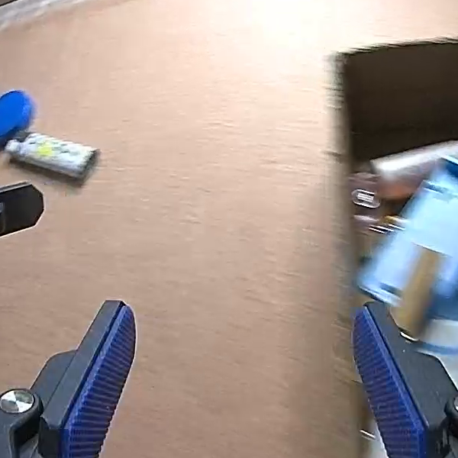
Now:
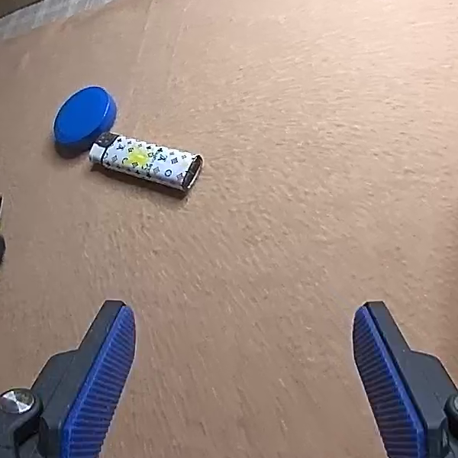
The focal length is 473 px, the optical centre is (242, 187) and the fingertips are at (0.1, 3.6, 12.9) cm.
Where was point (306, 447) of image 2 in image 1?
[171, 402]
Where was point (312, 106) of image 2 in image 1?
[197, 107]
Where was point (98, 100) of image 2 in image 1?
[20, 102]
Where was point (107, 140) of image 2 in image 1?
[22, 136]
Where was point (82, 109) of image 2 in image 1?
[6, 110]
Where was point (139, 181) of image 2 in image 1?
[44, 171]
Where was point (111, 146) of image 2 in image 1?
[24, 141]
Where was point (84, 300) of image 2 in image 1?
out of view
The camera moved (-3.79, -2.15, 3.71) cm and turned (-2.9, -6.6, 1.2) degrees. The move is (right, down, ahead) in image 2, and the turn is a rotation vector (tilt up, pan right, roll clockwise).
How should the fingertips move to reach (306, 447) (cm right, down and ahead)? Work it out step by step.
Same point in image 1: (171, 402)
Lens distortion: too large to triangulate
Depth ≈ 18.9 cm
Right of the camera ≈ 2.9 cm
Down from the camera ≈ 11.7 cm
Offset = (right, down, depth) - fingertips = (2.9, 11.7, 18.9) - (0.1, 3.6, 12.9) = (2.8, 8.1, 6.0) cm
Between the fingers? no
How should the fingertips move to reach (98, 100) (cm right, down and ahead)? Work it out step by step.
Same point in image 1: (20, 102)
Lens distortion: too large to triangulate
Depth ≈ 32.4 cm
Right of the camera ≈ -10.4 cm
Down from the camera ≈ -6.3 cm
Offset = (right, down, depth) - fingertips = (-10.4, -6.3, 32.4) - (0.1, 3.6, 12.9) = (-10.5, -9.9, 19.5) cm
Between the fingers? no
